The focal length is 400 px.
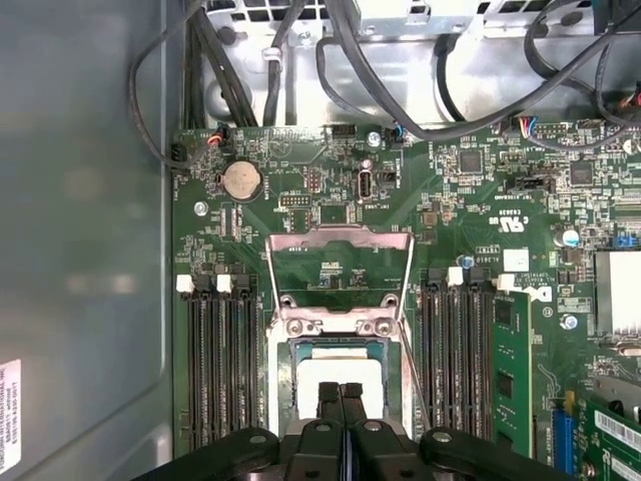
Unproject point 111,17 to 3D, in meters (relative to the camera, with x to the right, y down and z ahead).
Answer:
(-0.086, -0.095, 0.165)

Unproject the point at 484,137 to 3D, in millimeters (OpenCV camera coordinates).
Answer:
(89, -57, 212)

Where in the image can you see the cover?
(341, 236)

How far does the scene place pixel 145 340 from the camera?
0.192 meters

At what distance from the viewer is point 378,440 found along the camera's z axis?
103mm

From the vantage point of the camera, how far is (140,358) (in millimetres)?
186

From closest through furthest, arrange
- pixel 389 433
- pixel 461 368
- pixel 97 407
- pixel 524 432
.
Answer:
pixel 389 433 → pixel 97 407 → pixel 524 432 → pixel 461 368

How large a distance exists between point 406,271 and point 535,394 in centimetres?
9.4

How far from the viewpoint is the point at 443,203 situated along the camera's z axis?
0.696 feet

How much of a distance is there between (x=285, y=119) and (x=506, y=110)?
11.9cm

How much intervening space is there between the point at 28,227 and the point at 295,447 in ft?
0.326

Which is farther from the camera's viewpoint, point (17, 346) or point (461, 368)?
point (461, 368)

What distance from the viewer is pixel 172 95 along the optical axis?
0.221 meters

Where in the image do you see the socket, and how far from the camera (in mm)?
[282, 371], 211 mm

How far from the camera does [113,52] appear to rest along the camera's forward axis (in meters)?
0.166

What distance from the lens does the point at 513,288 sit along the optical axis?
20.8 cm

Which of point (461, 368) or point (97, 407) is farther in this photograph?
point (461, 368)

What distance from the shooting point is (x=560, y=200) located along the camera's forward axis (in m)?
0.209

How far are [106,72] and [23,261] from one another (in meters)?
0.088
